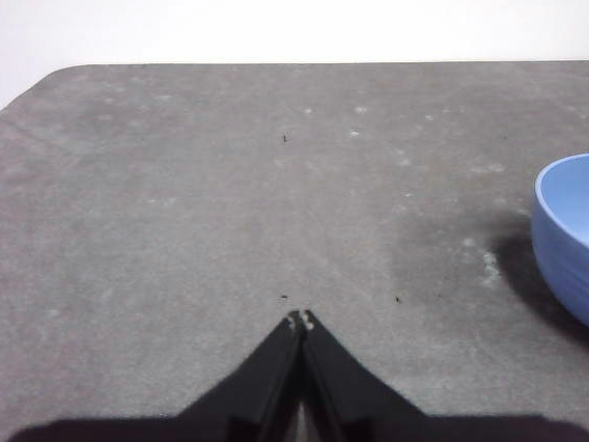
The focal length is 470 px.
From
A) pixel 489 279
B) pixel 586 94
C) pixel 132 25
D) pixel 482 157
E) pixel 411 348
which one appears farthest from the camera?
pixel 132 25

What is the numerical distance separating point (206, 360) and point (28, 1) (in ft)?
2.223

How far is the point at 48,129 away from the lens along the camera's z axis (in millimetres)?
540

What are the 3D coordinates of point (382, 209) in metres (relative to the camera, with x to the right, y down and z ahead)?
(0.074, -0.010, 0.395)

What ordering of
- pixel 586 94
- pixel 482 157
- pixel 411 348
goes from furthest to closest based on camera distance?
pixel 586 94
pixel 482 157
pixel 411 348

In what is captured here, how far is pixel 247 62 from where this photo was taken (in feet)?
2.503

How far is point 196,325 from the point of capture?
28.6 centimetres

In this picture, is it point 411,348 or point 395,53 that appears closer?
point 411,348

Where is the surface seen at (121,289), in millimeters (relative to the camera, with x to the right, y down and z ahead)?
(-114, 46, 313)

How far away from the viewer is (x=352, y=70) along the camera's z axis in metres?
0.730

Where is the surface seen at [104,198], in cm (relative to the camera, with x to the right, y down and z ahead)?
(-16.4, -1.9, 40.9)

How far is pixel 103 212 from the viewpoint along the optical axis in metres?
0.392

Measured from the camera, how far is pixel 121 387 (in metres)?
0.249

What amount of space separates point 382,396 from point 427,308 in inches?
8.86

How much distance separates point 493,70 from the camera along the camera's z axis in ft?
2.367

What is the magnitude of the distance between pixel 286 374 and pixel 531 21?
2.678ft

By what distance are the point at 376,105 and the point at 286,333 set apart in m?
0.530

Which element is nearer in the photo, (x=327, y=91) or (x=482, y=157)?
(x=482, y=157)

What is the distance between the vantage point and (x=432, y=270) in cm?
32.8

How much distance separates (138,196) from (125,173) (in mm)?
48

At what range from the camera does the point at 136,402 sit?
0.796 ft

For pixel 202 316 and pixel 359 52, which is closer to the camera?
pixel 202 316

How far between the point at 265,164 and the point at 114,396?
27.2cm
